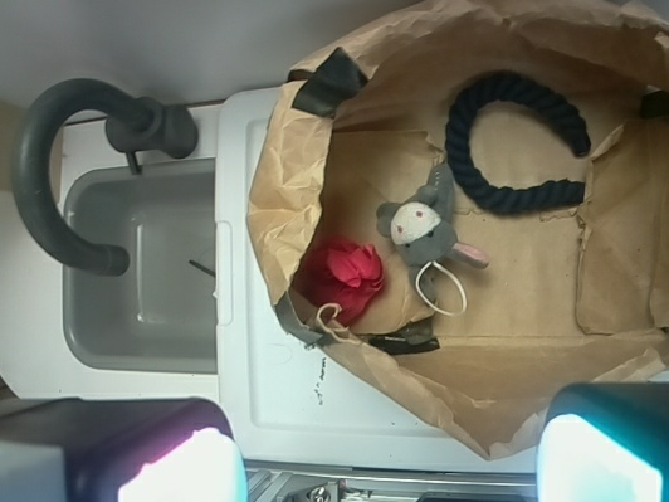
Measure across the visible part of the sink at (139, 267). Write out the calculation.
Real size ~ 17.0 cm
Edges: (139, 175), (139, 369)
Size in pixels = 369 - 175 = 194 px
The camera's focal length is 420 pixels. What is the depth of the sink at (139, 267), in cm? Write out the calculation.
Depth = focal length * real size / size in pixels = 420 * 17.0 / 194 = 36.8 cm
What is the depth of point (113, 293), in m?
0.37
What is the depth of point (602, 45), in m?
0.22
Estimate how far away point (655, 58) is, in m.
0.21
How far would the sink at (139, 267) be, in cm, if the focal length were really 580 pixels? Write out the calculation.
Depth = focal length * real size / size in pixels = 580 * 17.0 / 194 = 50.8 cm
